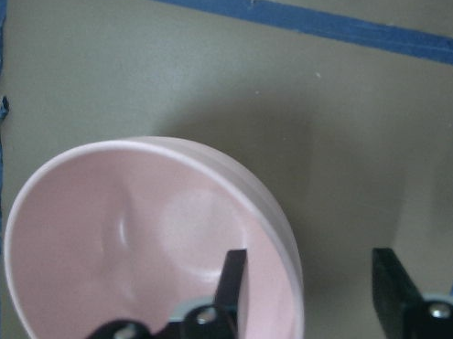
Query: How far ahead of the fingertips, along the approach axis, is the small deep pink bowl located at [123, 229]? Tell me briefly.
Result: 58 millimetres.
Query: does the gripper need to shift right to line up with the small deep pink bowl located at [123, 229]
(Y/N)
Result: N
